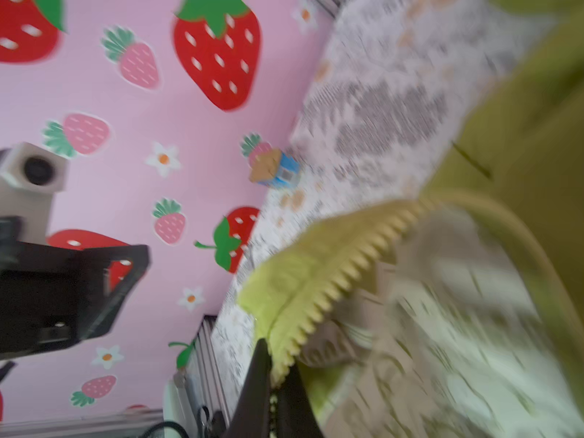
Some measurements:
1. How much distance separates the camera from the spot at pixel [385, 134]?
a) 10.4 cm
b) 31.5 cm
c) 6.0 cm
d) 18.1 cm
b
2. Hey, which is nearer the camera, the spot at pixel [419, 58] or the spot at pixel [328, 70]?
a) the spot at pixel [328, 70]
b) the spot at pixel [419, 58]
b
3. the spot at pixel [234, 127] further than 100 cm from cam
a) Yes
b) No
b
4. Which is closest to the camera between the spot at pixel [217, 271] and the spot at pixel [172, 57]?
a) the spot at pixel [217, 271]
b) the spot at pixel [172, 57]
b
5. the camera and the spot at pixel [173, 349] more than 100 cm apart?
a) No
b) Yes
a
